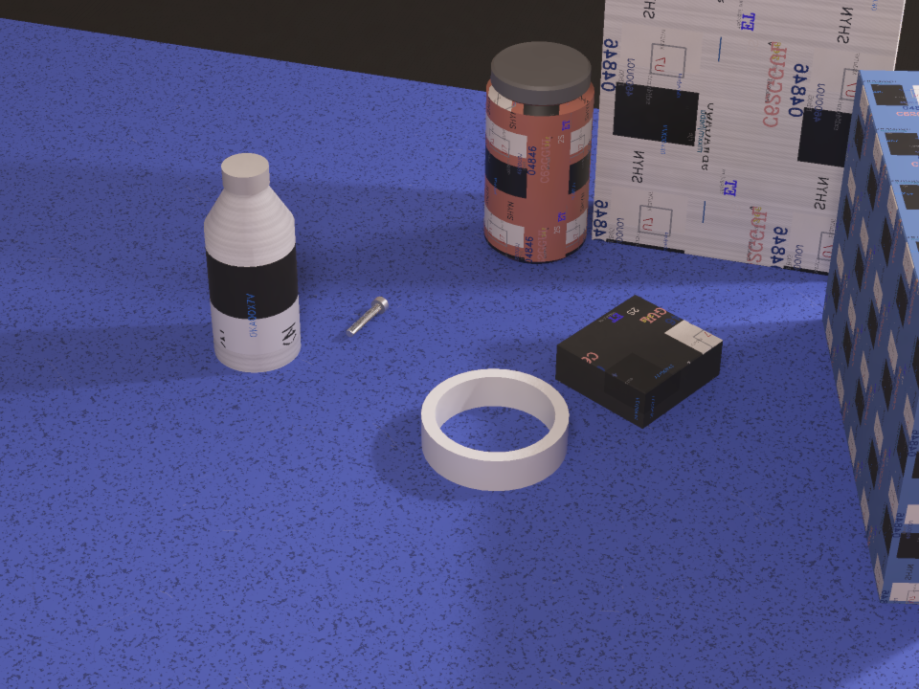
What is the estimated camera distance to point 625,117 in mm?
1344

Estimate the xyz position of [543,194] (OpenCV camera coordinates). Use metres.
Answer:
(0.059, -0.105, 1.344)

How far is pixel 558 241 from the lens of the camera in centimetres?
137.2

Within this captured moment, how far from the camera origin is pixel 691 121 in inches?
52.45

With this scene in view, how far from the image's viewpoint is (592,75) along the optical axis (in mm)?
3193

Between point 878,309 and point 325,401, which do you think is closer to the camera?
point 878,309

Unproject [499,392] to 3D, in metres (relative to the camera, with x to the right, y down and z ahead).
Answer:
(0.026, 0.031, 1.247)

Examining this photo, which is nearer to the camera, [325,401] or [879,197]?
[879,197]

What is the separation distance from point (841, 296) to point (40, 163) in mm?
632

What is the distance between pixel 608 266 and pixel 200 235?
30.0 centimetres

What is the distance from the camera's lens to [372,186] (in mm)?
1470

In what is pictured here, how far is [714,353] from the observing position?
126.3 centimetres

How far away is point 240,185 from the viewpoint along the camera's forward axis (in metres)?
1.211

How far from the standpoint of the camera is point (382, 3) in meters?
3.399

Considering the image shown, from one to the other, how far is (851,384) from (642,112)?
0.254 metres

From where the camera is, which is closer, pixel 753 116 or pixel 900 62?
pixel 753 116

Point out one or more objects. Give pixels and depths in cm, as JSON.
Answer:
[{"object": "bottle", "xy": [252, 270], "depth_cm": 123.2}]
